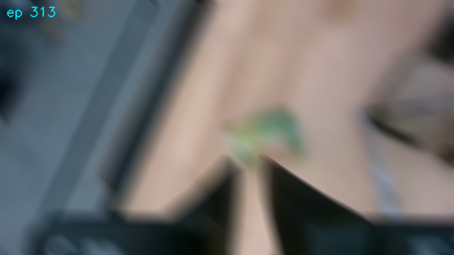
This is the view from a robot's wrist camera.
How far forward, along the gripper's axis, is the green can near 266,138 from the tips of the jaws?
197 mm.

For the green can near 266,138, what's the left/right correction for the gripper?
40 mm to the right.

